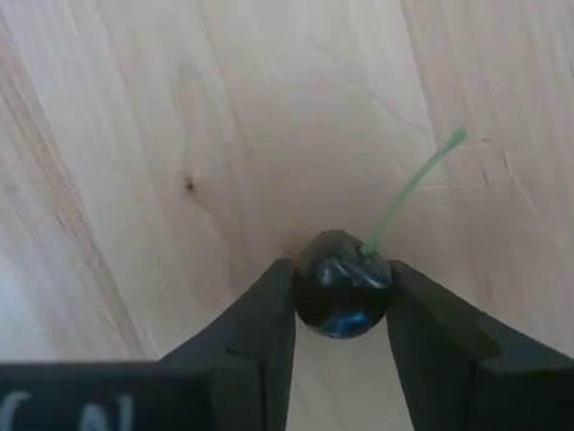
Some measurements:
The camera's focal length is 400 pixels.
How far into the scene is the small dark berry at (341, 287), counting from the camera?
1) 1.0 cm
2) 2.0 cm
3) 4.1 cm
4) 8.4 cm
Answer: 4
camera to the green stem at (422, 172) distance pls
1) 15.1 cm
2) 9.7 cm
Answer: 2
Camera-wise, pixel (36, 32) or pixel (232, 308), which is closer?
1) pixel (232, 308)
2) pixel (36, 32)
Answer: 1
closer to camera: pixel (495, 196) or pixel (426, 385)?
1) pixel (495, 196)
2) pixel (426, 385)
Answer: 2
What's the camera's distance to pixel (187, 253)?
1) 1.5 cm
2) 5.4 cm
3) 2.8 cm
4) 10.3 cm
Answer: 4
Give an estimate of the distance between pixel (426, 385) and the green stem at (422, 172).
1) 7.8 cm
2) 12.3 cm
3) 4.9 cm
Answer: 3
